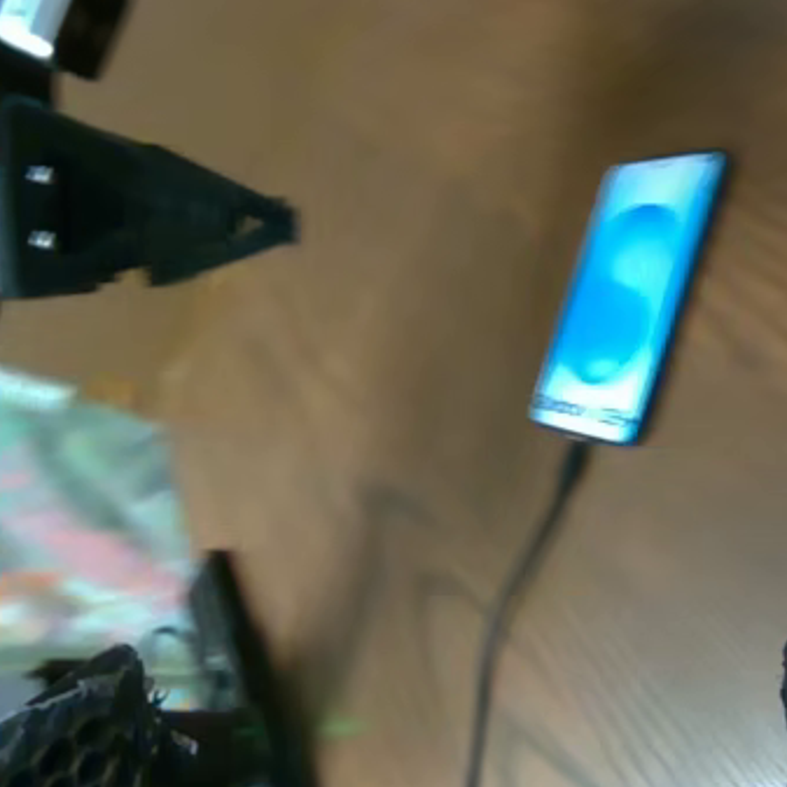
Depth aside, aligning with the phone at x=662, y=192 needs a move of 11.2cm right and 1.2cm up.
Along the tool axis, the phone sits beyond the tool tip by 33.7cm.
